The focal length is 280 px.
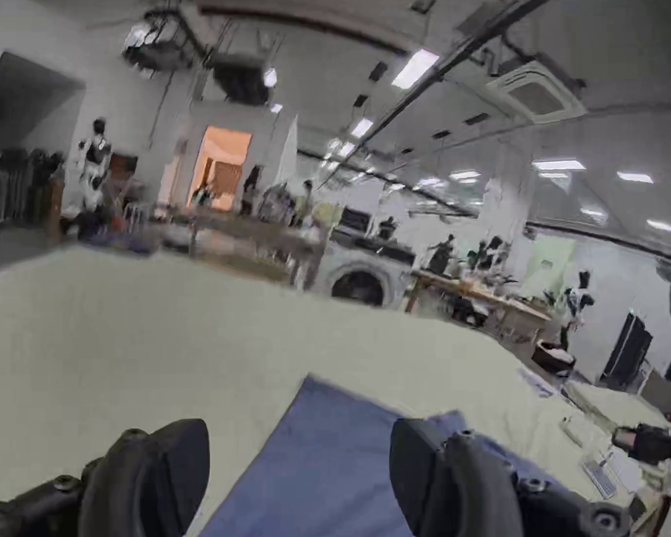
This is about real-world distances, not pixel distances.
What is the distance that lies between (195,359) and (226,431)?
0.18 metres

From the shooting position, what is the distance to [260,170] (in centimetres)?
552.9

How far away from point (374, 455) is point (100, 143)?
163.06 inches

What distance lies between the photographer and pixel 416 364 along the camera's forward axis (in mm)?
781

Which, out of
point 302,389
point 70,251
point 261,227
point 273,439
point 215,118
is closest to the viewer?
point 273,439

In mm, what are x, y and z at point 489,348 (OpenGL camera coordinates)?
(756, -360, -1186)

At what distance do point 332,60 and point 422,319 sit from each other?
25.554 ft

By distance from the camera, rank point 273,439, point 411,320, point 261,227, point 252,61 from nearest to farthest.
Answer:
point 273,439, point 411,320, point 261,227, point 252,61

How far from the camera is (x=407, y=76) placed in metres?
3.67

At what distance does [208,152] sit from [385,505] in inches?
277.28

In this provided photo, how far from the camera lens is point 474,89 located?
18.689 feet

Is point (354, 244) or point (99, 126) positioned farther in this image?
point (99, 126)

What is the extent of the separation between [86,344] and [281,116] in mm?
6793

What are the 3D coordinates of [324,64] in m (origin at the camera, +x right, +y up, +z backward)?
(-0.111, 5.831, -6.596)

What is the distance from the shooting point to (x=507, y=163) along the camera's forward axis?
6110 millimetres

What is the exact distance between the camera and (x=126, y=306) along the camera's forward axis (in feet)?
1.73

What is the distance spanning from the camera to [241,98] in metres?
5.46

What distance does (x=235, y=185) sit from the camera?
239.62 inches

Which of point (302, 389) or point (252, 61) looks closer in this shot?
point (302, 389)

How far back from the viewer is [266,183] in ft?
20.21

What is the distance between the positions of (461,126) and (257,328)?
387.30 inches

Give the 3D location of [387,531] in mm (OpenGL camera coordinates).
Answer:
(81, -326, -240)

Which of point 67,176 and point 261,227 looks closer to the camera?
point 261,227
